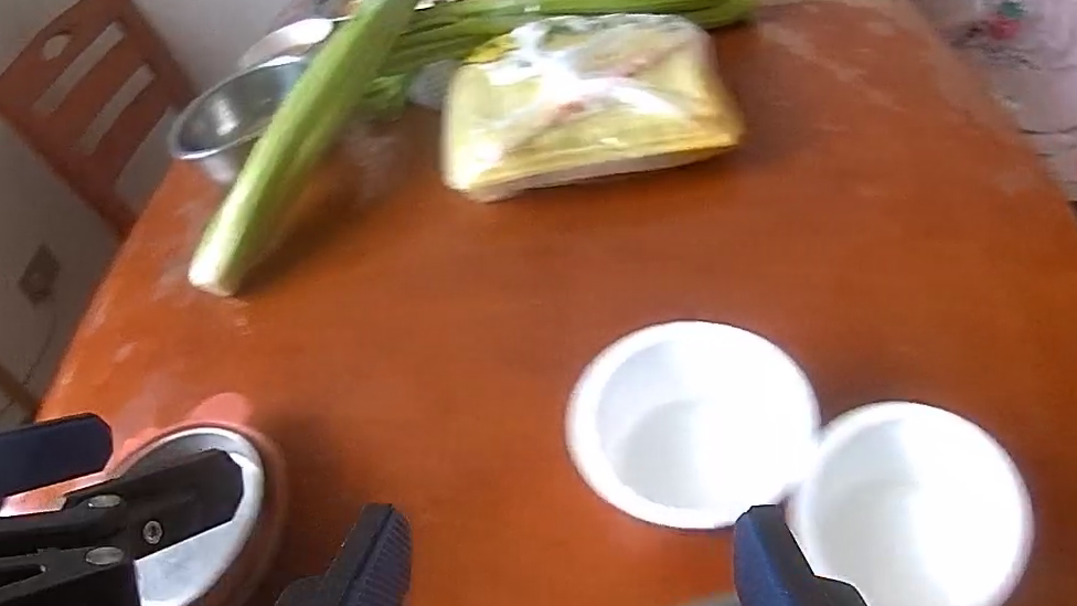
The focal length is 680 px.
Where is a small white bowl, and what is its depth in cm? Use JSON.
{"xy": [691, 424], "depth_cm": 35.3}
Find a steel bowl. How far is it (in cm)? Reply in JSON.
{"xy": [225, 120], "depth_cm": 59.7}
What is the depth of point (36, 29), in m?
1.01
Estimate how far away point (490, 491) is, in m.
0.35
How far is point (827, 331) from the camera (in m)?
0.39
